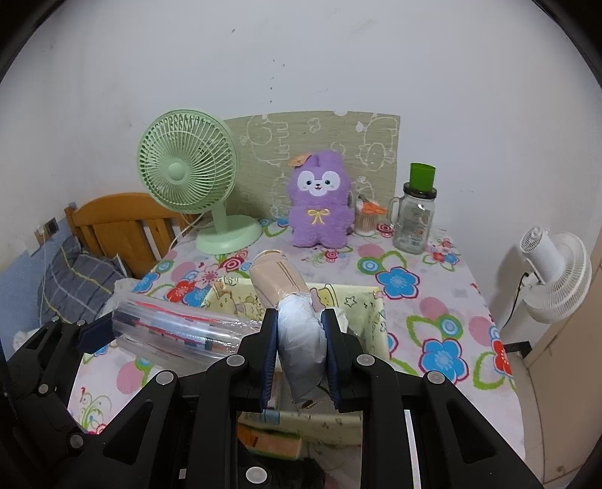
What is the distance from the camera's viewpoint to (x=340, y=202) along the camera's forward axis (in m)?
0.472

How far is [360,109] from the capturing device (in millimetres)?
437

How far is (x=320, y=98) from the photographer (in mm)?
439

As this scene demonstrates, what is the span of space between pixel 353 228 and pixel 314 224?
12.0 centimetres

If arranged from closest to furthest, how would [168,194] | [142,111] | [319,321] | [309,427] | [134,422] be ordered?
[134,422], [319,321], [309,427], [168,194], [142,111]

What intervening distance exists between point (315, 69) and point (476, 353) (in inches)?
24.76

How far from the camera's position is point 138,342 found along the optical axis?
11.5cm

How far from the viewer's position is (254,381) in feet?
0.233

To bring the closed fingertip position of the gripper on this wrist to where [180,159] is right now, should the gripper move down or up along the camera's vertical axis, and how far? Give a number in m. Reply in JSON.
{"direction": "up", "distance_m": 0.207}

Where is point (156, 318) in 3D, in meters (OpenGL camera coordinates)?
(-0.087, -0.037, -0.118)

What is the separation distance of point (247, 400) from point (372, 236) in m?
0.507

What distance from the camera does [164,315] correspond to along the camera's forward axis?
0.120 metres

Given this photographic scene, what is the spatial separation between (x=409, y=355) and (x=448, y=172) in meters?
0.462

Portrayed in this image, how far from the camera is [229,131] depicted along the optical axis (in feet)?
1.125

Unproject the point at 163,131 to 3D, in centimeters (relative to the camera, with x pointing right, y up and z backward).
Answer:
(-24.5, 22.6, -31.8)

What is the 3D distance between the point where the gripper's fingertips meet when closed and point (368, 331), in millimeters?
136

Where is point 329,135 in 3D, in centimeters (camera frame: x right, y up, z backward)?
(7.1, 28.6, -48.9)

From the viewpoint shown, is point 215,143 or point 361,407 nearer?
point 361,407

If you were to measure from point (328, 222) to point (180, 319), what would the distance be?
38.4 cm

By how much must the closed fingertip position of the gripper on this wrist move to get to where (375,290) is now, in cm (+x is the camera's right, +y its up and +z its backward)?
(8.2, 0.0, -11.5)

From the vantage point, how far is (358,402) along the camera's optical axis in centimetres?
6.4

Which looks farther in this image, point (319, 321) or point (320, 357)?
point (319, 321)

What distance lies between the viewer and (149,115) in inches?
19.52

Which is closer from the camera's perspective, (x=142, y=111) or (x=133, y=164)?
(x=142, y=111)

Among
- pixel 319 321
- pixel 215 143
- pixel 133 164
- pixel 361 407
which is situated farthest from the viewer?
pixel 133 164

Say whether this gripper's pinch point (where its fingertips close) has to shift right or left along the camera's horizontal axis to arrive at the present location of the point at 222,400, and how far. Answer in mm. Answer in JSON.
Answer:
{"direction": "left", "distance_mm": 24}

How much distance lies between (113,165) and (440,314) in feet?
3.462
